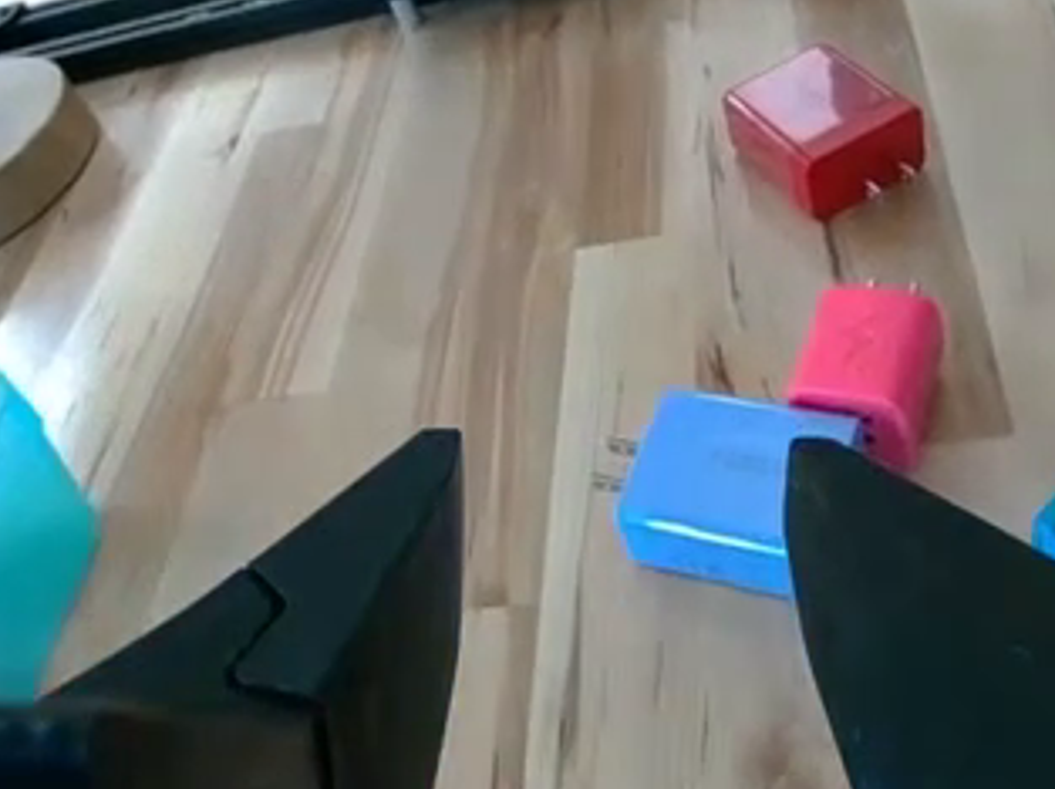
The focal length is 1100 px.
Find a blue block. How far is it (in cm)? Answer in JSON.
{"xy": [709, 470], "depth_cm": 28.8}
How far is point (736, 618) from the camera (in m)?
0.287
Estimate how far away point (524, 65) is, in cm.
49.9
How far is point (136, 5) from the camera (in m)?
0.636
